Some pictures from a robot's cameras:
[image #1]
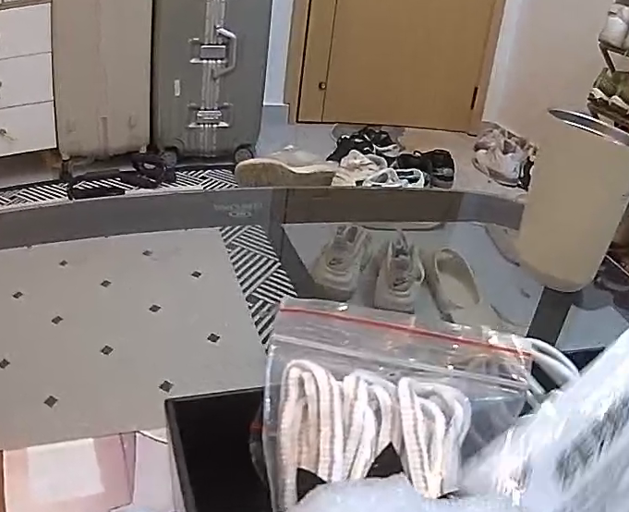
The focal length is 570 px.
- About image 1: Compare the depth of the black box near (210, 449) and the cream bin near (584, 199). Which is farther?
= cream bin
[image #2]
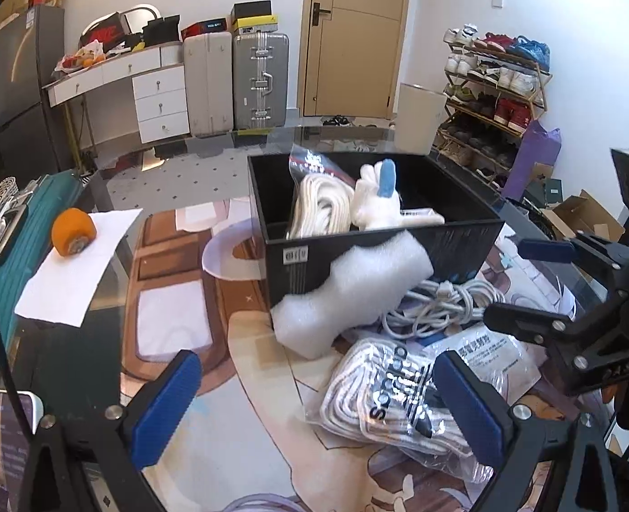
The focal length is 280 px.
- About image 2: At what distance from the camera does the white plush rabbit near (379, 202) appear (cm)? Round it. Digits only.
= 21
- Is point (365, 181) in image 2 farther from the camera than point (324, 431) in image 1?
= yes
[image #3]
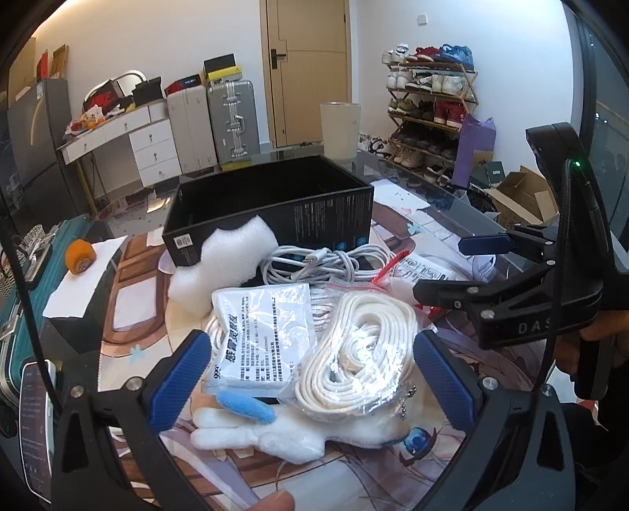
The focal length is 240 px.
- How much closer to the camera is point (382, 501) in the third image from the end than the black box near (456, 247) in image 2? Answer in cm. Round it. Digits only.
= 8
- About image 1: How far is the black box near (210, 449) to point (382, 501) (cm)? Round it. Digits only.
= 8
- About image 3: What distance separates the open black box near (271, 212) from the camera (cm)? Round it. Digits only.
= 18
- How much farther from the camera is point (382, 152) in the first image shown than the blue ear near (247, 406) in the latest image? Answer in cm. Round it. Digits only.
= 174
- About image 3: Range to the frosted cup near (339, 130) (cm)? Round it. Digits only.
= 43
